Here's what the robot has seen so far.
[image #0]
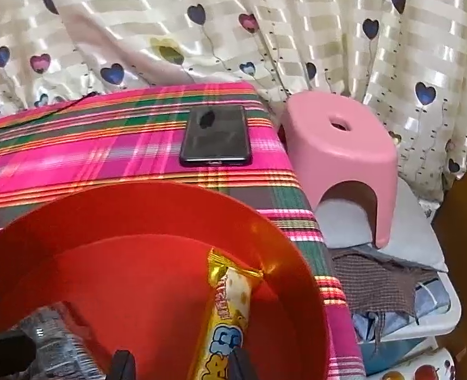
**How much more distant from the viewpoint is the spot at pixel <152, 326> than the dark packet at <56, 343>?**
Depth difference is 1.7 inches.

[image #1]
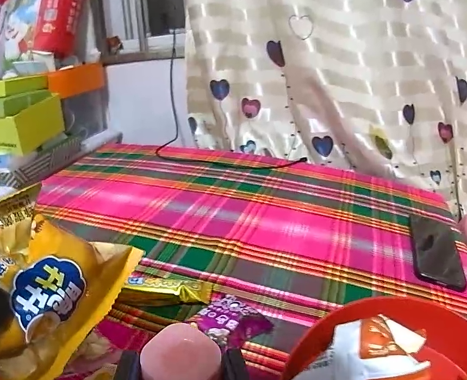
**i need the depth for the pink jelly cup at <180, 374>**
Its depth is about 3.7 inches.

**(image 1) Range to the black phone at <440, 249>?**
I'd say 15.6 inches.

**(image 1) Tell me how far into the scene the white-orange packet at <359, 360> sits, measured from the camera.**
6.1 inches.

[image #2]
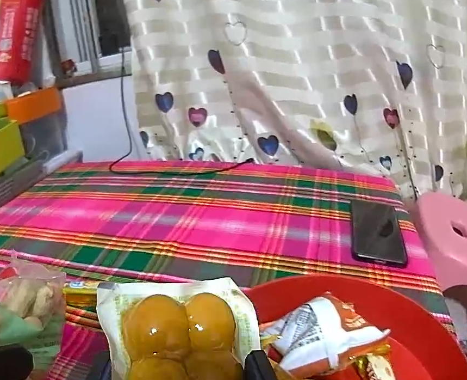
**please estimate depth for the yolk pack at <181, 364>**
Somewhere near 3.9 inches.

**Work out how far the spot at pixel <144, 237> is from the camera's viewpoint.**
About 17.2 inches.

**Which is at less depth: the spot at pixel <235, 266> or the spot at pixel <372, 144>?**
It looks like the spot at pixel <235, 266> is nearer.

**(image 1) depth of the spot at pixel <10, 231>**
Maybe 5.2 inches.

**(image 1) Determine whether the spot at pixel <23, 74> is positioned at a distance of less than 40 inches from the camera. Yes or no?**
Yes.

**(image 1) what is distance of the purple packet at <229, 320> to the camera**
Approximately 9.6 inches.

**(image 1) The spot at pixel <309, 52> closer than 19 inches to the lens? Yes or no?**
No.

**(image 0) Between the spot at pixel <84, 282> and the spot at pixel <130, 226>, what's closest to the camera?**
It's the spot at pixel <84, 282>.

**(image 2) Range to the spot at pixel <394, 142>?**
It's roughly 28.5 inches from the lens.

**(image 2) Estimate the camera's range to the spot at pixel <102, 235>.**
Estimated at 17.6 inches.

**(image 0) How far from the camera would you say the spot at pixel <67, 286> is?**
Its depth is about 7.9 inches.

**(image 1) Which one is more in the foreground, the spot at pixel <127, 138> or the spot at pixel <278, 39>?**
The spot at pixel <278, 39>.

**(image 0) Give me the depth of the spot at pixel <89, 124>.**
Roughly 18.4 inches.

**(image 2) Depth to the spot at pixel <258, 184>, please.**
Depth: 23.6 inches.

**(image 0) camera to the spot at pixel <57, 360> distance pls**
Approximately 5.1 inches.

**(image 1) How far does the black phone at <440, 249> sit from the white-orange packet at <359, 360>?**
About 12.8 inches, straight-line.

